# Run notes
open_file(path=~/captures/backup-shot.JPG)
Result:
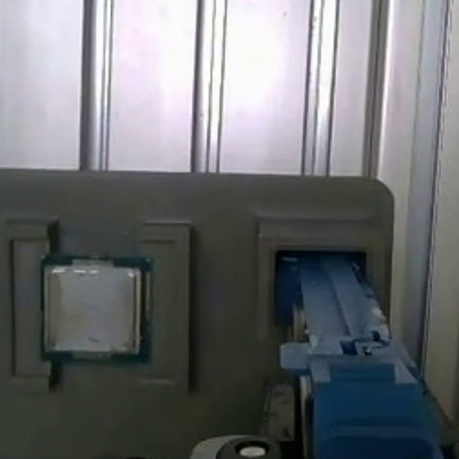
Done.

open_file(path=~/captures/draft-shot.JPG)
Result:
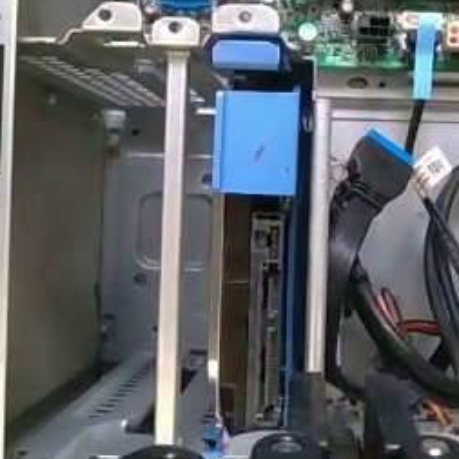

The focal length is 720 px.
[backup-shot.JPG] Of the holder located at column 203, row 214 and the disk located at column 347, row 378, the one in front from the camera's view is the disk.
